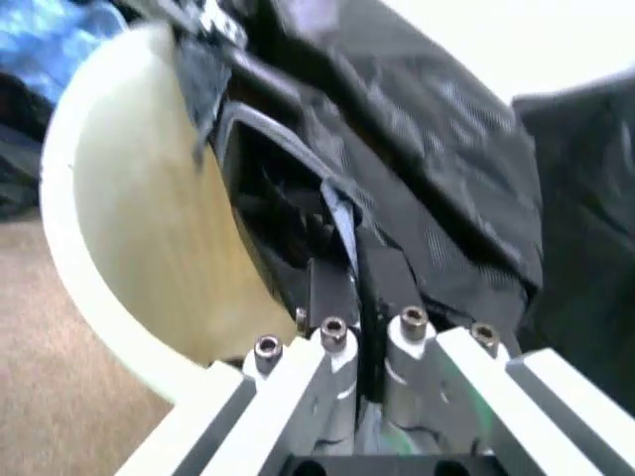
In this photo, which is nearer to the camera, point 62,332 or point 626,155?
point 626,155

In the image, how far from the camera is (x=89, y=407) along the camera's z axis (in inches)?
16.46

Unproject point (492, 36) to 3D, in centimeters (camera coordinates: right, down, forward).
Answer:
(22.9, -19.6, 40.8)

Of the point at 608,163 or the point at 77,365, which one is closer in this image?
the point at 608,163

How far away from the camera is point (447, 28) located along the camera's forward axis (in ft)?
1.460

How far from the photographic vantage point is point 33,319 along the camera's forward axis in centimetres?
46.0

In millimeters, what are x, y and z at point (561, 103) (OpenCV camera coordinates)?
(258, -107, 332)

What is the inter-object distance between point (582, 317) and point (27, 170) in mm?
855

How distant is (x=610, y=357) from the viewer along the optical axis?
322mm

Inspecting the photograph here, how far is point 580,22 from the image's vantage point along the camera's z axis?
0.347 m

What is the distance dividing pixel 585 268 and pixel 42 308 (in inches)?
27.79

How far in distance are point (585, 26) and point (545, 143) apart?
105mm

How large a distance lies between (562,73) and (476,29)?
0.111 metres

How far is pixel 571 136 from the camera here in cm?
33.0

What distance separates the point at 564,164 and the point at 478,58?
0.155 meters

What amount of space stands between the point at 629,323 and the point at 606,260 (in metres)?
0.049

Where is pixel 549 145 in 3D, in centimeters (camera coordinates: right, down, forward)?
(25.3, -7.7, 34.2)

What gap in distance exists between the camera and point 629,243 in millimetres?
313

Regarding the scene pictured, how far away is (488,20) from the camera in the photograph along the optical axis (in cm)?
40.9

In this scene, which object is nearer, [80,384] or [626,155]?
[626,155]

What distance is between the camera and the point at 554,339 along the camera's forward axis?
14.23 inches
